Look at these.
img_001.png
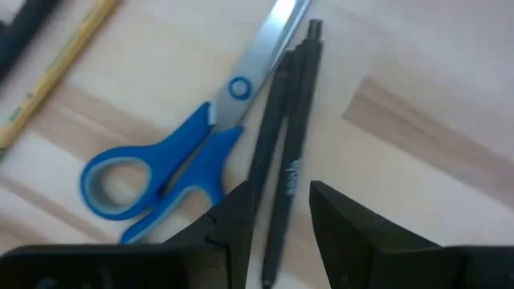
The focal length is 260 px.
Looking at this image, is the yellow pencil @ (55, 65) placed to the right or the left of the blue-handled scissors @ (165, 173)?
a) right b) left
b
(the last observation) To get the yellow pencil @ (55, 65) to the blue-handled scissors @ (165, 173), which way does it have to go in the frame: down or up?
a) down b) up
a
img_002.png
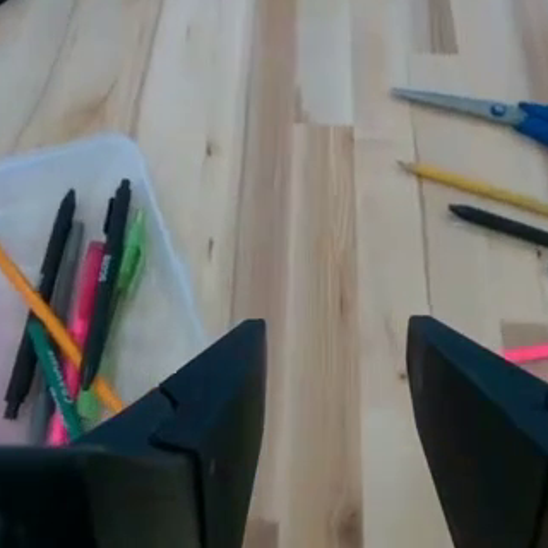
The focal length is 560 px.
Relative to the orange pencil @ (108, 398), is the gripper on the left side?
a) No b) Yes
a
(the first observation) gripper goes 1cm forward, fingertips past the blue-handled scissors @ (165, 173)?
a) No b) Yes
a
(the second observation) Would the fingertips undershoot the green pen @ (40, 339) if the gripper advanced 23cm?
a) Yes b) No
b
